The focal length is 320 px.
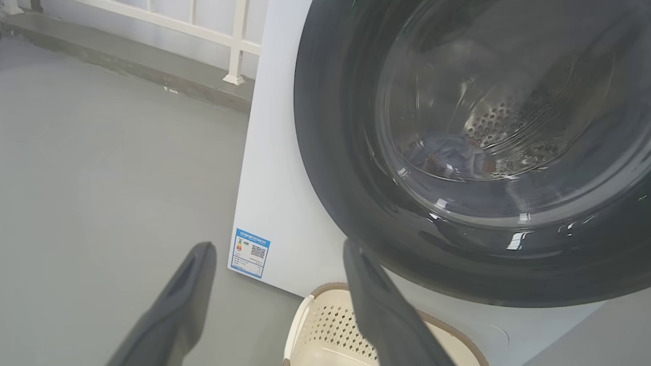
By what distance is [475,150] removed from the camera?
18.03 inches

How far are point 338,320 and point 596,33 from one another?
20.39 inches

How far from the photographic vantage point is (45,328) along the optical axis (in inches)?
17.38

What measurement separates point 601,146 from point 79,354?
0.78 meters

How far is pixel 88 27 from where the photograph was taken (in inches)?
53.55

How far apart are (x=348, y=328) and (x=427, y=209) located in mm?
264

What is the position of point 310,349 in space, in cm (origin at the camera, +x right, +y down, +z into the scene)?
(-2.6, 30.5, 55.8)

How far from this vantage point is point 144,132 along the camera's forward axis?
101.7 cm

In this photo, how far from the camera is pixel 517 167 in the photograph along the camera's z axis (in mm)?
462

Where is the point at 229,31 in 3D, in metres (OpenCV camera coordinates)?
(-0.361, -0.573, 1.231)

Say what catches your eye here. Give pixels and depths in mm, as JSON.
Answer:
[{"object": "white washer", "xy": [275, 160], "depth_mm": 490}]

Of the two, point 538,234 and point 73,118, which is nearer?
point 538,234

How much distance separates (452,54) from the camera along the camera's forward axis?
0.41 metres

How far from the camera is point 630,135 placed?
0.41 meters

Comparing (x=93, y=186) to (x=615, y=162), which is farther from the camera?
(x=93, y=186)

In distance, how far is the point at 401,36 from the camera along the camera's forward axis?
40.4 centimetres

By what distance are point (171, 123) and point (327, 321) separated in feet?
2.92

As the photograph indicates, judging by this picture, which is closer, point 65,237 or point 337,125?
point 337,125
